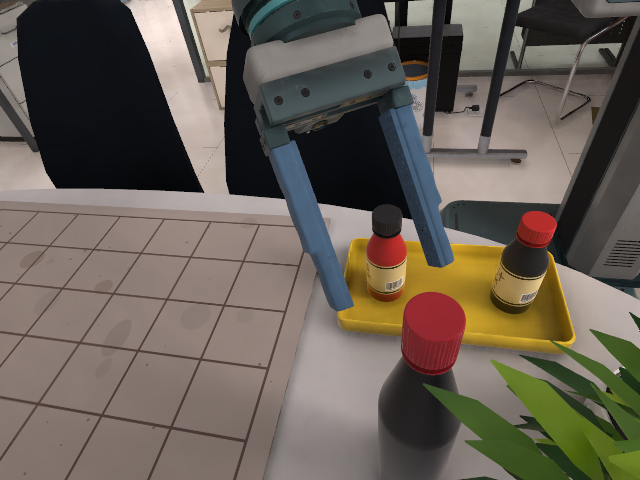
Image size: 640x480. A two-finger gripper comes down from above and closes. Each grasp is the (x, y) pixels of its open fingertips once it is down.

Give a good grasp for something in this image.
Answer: [[361, 238], [410, 239]]

